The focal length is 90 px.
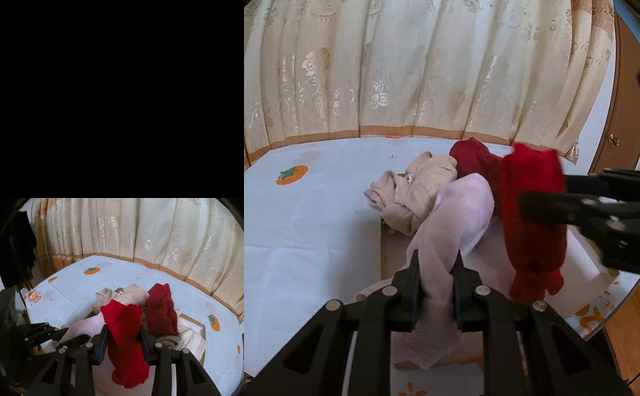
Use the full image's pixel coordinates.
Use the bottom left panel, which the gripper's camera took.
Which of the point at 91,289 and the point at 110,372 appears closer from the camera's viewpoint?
the point at 110,372

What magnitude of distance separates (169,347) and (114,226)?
0.598 metres

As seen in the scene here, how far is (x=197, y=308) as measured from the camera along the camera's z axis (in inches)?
11.31

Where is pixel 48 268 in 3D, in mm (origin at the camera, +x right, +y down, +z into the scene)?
(-1162, -535, 1050)

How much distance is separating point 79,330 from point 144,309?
15.8 centimetres

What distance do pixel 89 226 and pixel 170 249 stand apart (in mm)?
549

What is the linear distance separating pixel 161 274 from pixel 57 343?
20.12 inches

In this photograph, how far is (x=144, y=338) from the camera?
8.9cm

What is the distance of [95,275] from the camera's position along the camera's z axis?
40.6 centimetres

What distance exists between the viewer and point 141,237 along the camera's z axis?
386mm

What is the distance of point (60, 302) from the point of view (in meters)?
0.277

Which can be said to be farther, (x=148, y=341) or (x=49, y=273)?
(x=49, y=273)

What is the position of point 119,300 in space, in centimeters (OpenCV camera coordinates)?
(-0.9, -0.5, 20.8)

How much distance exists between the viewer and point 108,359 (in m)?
0.171

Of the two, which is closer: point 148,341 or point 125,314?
point 148,341

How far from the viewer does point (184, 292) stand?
0.355 meters

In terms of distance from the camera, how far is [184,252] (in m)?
0.327
